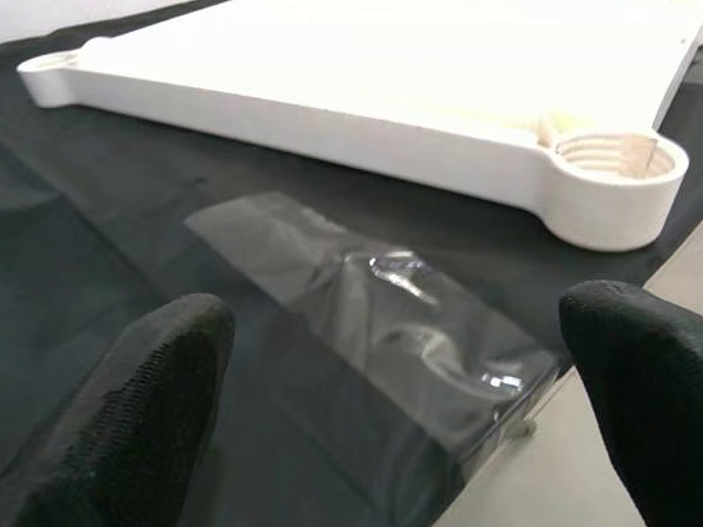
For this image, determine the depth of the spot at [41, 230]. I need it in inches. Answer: 10.9 inches.
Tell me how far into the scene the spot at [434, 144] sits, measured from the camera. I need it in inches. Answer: 10.4 inches.
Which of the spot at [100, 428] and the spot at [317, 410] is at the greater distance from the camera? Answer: The spot at [317, 410].
